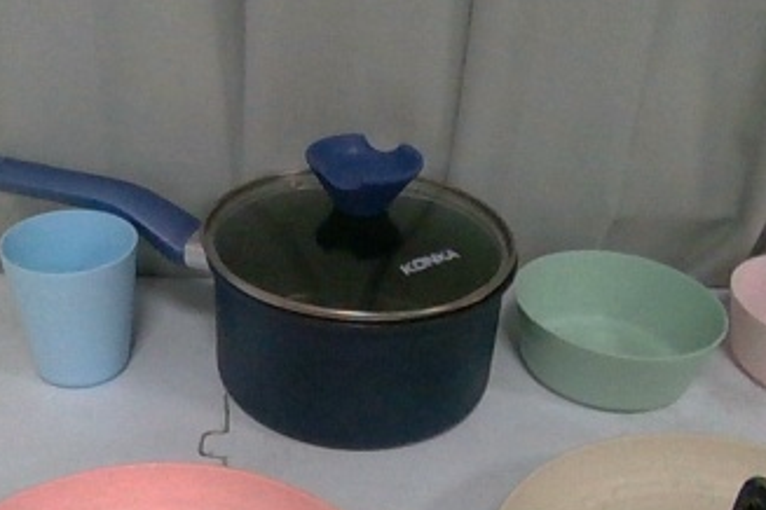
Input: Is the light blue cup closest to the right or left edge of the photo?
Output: left
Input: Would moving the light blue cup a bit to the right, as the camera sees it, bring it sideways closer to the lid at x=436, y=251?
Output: yes
